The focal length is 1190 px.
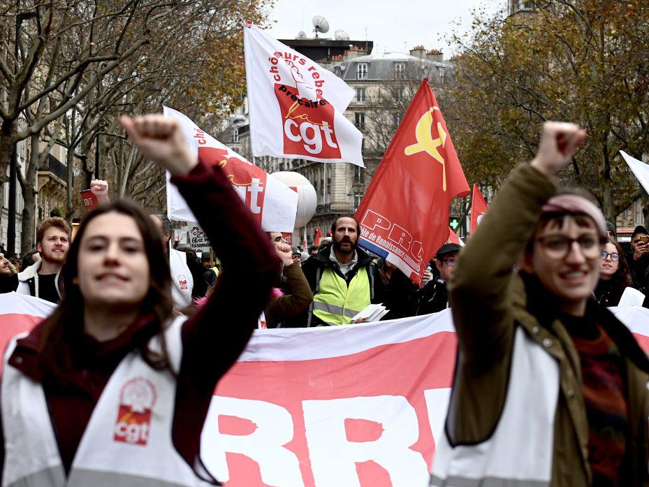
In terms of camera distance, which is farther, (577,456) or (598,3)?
(598,3)

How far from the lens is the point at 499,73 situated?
32811 millimetres

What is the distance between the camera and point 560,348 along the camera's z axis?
288cm

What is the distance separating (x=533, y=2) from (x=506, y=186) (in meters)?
29.5

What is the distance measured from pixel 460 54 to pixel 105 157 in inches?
456

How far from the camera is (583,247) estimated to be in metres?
2.99

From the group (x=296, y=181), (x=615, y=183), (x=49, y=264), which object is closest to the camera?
(x=49, y=264)

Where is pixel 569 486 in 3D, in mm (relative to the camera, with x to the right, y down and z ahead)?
(591, 586, 2851)

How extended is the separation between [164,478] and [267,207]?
633 cm

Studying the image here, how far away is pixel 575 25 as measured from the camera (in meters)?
30.1

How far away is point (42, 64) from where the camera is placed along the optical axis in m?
27.2

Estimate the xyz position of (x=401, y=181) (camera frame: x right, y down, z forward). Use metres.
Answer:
(0.60, -0.49, 9.27)

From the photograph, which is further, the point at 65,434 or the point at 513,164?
the point at 513,164

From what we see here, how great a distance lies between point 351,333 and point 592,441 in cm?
410

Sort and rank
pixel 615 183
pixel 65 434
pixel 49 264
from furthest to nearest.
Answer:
pixel 615 183
pixel 49 264
pixel 65 434

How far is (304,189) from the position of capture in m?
26.1

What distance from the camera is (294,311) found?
300 inches

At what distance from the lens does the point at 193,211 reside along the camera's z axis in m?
2.78

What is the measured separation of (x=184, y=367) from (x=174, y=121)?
0.58 metres

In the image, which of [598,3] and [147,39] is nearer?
[147,39]

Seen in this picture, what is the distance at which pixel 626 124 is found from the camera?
30411mm

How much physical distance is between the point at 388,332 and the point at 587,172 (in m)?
34.2

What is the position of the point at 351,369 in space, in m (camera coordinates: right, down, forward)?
(0.16, 0.72, 6.82)
